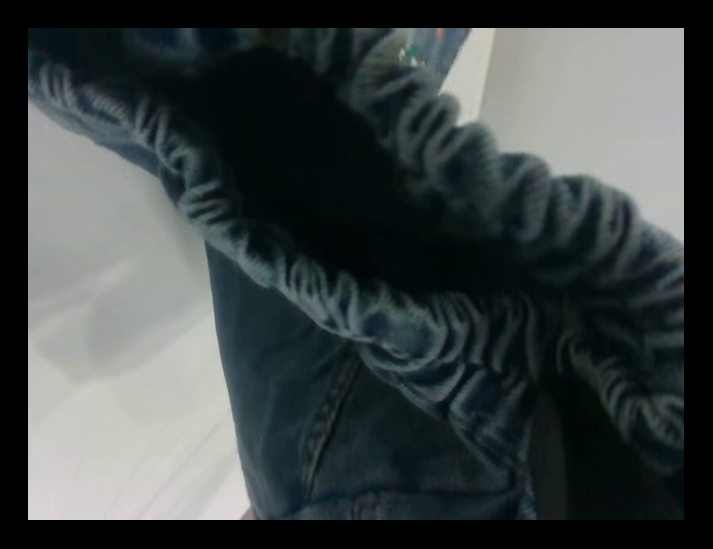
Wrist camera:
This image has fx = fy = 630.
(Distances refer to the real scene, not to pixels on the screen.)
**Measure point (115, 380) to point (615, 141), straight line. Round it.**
around 56 cm

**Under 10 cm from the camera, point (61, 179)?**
nope

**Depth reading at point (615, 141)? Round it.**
around 67 cm

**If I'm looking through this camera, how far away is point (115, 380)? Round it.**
around 33 cm

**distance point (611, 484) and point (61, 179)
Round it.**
around 23 cm

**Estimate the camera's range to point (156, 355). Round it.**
around 35 cm

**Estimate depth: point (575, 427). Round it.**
around 10 cm

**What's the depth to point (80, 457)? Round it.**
around 34 cm

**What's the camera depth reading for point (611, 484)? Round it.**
around 9 cm

